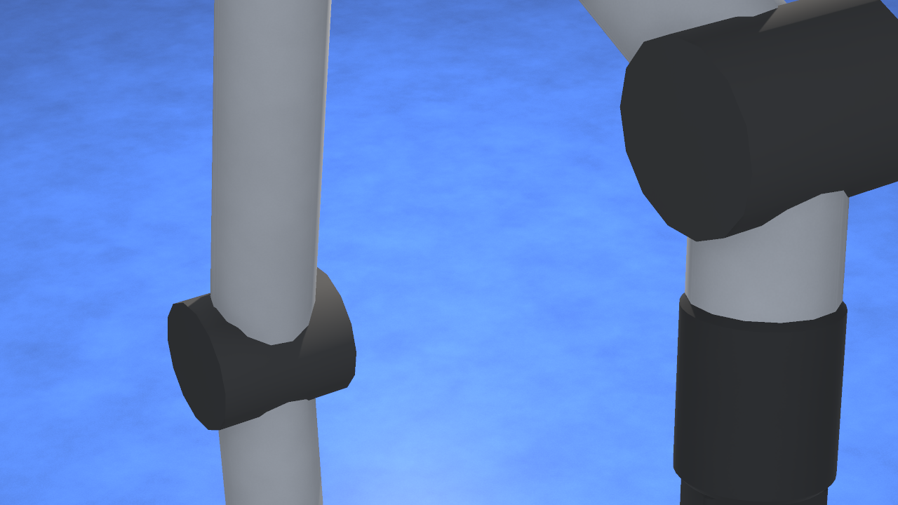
The spot at pixel column 165, row 378 and the spot at pixel column 231, row 452: which is further from the camera? the spot at pixel column 165, row 378
Roughly how far is the spot at pixel column 282, row 497 from the spot at pixel column 476, row 344 in the actual scene? 0.38 m
How far back from the lens is the spot at pixel column 282, row 497? 1.13 m
Distance of the spot at pixel column 302, row 446 from the lens? 1.13 m
